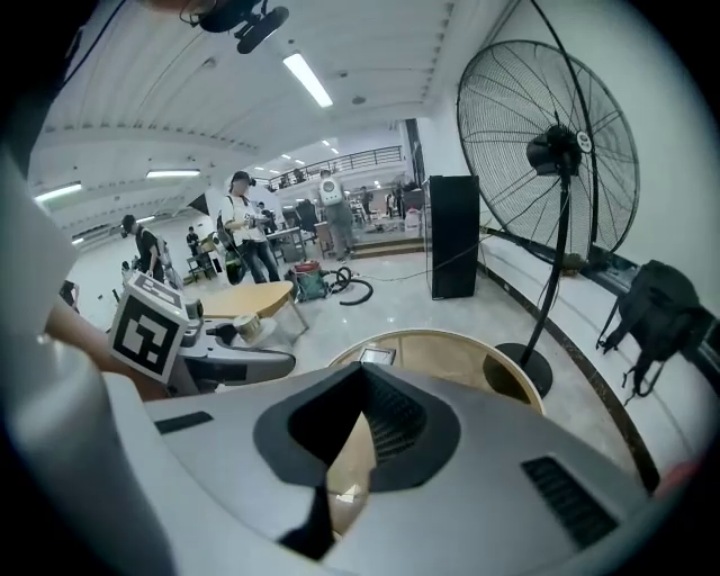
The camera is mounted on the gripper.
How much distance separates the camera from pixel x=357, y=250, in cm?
about 342.1 cm

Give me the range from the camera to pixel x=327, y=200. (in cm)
about 256.9 cm

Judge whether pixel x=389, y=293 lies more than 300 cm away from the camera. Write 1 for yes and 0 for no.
0

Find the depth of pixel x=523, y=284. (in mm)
about 1154 mm

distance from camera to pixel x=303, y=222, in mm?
about 4271 mm

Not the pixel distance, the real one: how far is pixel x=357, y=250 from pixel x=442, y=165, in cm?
about 229.5 cm

